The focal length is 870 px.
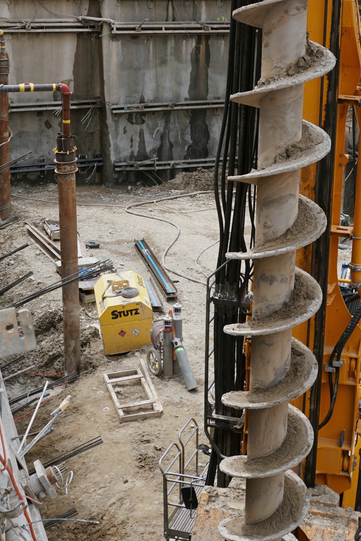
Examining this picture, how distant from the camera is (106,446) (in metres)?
12.4

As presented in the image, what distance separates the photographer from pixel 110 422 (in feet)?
42.4

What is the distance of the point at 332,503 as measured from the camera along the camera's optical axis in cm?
567

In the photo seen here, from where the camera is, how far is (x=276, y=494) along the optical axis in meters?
4.01

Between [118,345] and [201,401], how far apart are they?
1995 mm

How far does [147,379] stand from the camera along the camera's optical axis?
13.8 metres

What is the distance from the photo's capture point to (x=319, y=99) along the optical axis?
483 cm

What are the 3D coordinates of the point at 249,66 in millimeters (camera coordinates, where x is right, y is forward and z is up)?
(402, 5051, 1206)

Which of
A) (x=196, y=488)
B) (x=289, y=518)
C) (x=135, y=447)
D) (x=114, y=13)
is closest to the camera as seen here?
(x=289, y=518)

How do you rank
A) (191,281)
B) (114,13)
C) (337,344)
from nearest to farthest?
(337,344)
(191,281)
(114,13)

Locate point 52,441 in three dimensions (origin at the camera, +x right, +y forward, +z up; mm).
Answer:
(-1768, 12714, -2350)

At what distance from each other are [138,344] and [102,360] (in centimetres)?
63

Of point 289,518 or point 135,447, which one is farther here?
point 135,447

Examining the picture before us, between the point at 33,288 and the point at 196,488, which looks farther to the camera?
the point at 33,288

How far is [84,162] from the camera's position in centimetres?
2482

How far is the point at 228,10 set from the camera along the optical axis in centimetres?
2433

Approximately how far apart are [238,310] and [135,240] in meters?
13.9

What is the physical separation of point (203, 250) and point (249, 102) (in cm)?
1637

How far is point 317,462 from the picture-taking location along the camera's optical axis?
6626 mm

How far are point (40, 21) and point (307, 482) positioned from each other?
1967 centimetres

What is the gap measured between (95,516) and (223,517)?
6295 mm

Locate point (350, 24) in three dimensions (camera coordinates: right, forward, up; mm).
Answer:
(1159, 5751, 1676)

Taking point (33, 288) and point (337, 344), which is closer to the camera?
point (337, 344)
